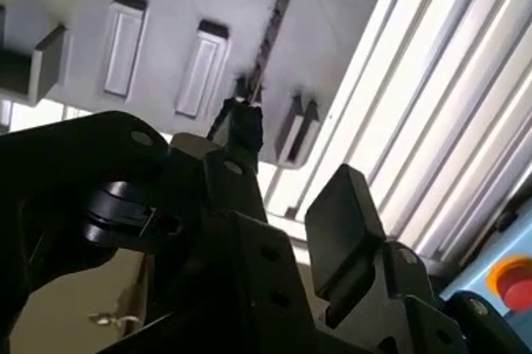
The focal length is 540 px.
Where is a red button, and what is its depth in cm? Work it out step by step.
Position in the image: (521, 287)
Endpoints: (511, 268), (531, 308)
Span in pixels = sqrt((531 - 511)**2 + (308 - 268)**2) = 45 px
Actual span ~ 3.1 cm
Distance from the camera = focal length * actual span / span in pixels = 540 * 3.1 / 45 = 37.2 cm
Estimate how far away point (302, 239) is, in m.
0.397
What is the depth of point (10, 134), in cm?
9.1
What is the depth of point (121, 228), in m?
0.101
